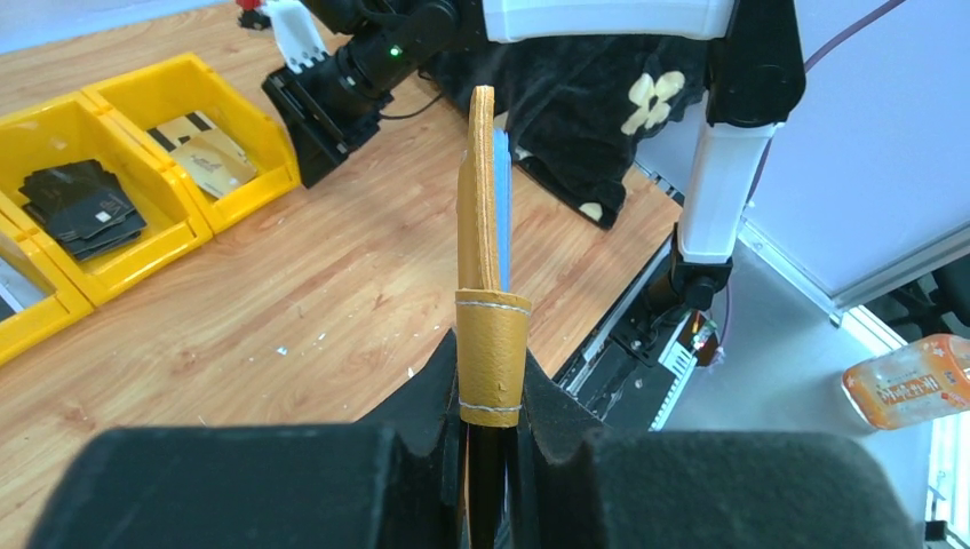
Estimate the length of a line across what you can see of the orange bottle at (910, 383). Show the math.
True span ≈ 10.0 cm
Opposite edges: (901, 348), (920, 421)
Apparent span = √((920 - 901)² + (421 - 348)²) = 75 px
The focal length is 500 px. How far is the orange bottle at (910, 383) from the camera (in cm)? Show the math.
Distance from the camera = focal length · true span / apparent span = 500 · 10.0 / 75 = 66.7 cm
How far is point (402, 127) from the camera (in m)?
0.705
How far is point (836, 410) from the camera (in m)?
0.719
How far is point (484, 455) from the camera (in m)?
0.098
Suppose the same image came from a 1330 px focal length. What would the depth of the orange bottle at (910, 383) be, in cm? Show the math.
Distance from the camera = focal length · true span / apparent span = 1330 · 10.0 / 75 = 177.3 cm
